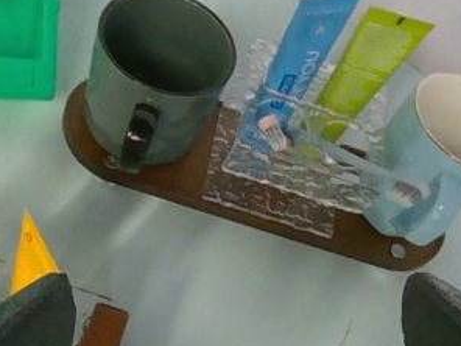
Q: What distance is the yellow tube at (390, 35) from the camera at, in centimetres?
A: 41.0 cm
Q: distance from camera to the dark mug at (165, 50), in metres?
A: 0.473 m
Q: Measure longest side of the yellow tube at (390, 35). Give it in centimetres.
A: 8.1 cm
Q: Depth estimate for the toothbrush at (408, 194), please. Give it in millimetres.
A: 435 mm
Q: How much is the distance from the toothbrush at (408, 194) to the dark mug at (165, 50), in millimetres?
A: 195 mm
